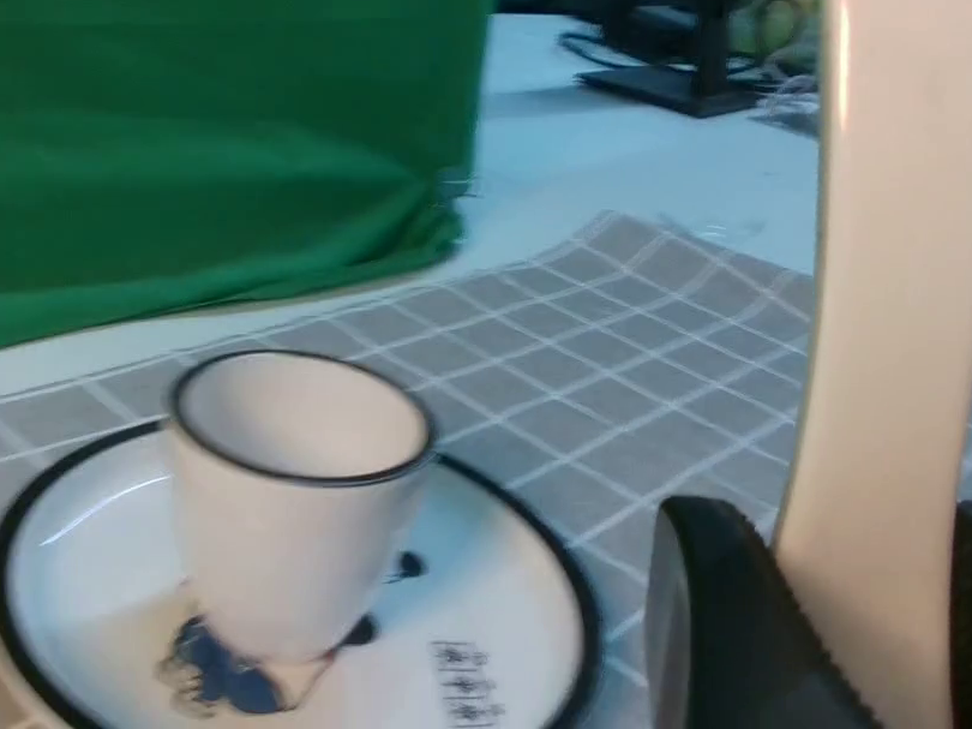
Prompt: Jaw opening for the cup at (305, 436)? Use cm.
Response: 6.5 cm.

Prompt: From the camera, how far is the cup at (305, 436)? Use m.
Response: 0.325 m.

